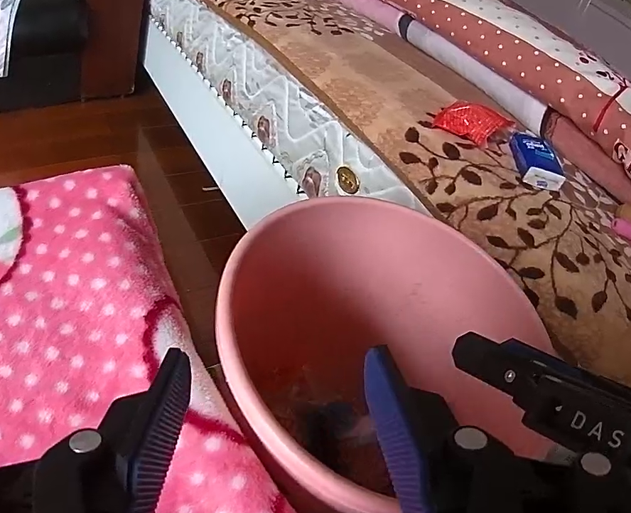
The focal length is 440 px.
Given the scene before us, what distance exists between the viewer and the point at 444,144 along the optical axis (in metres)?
0.48

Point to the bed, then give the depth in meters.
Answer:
(356, 78), 0.564 meters

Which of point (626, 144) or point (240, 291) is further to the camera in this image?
point (626, 144)

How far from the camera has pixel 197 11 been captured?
34.03 inches

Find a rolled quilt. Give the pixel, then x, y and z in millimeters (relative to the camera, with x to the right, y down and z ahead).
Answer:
(534, 50), at (324, -295, 530)

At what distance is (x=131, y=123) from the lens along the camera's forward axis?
118.1 cm

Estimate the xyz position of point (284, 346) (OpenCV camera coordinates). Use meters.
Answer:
(-0.027, 0.079, 0.381)

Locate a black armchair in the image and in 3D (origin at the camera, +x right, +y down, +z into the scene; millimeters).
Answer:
(51, 16), at (-716, -663, 913)

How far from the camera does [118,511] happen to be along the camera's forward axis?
6.1 cm

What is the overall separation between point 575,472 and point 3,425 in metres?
0.23

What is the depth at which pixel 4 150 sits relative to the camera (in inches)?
37.76

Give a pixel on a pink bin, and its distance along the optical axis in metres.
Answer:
[356, 277], 0.353 metres

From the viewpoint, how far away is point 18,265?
22.4cm

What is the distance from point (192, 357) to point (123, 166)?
0.530 feet

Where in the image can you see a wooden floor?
[1,149]

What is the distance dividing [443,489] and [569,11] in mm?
2899

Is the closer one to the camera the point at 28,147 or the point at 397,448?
the point at 397,448

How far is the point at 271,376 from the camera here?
0.40 meters

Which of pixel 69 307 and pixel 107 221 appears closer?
pixel 69 307

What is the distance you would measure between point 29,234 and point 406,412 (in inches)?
10.08

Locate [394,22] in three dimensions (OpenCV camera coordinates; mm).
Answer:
(161, -450, 755)

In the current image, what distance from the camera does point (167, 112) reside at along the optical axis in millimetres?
1262
